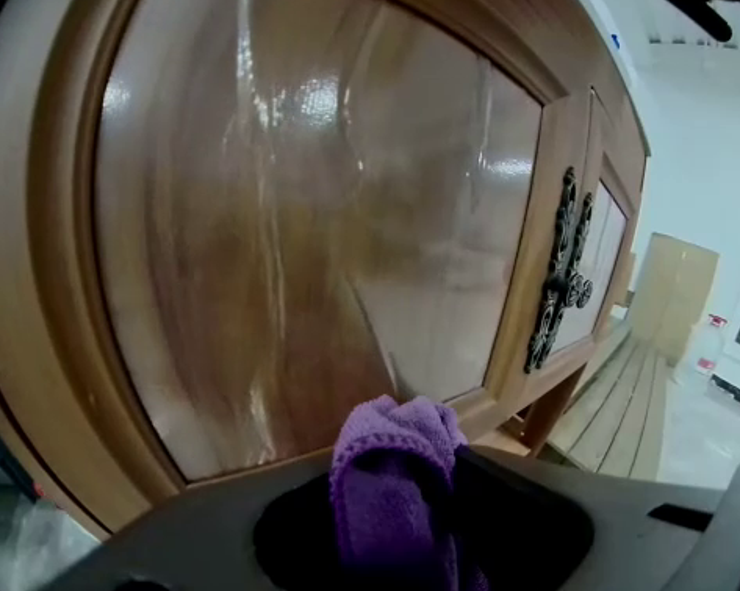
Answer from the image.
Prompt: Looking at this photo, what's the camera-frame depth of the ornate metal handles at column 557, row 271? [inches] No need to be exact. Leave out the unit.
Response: 5

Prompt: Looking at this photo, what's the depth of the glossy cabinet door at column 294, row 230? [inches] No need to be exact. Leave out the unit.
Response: 3

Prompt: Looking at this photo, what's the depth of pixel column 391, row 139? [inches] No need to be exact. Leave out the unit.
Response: 3

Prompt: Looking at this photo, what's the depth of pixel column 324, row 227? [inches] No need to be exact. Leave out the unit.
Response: 3

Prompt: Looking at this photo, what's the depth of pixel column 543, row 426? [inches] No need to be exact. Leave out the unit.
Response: 14

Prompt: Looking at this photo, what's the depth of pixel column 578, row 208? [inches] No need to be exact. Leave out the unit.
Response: 5

